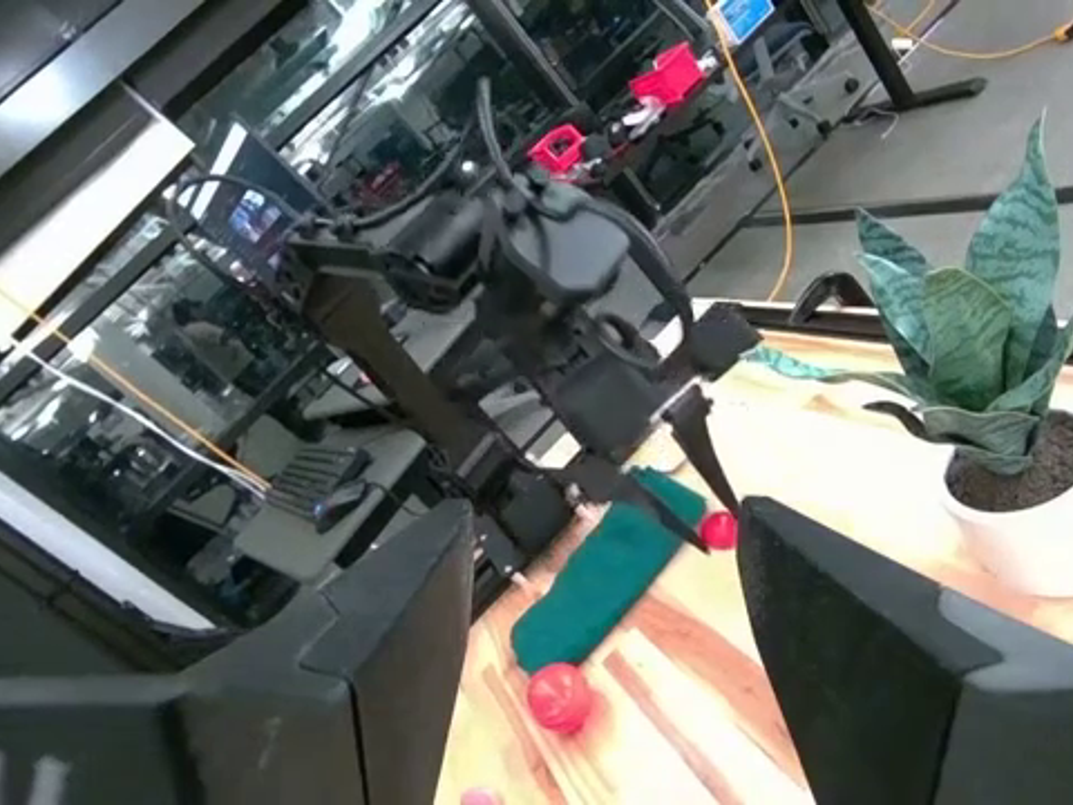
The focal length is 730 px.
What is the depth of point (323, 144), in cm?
356.9
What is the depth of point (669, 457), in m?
0.80
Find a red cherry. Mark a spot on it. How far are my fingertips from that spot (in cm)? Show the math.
Where the fingertips would meet: at (616, 526), depth ≈ 10.9 cm
Red cherry: at (559, 694), depth ≈ 59.3 cm
Ahead = object depth - fingertip depth = 59.3 - 10.9 = 48.4 cm
Right of the fingertips ≈ 0.1 cm
Down from the fingertips ≈ 22.1 cm
Distance = √(ahead² + right² + down²) = √(48.4² + 0.1² + 22.1²) = 53.2 cm
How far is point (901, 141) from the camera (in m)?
2.92
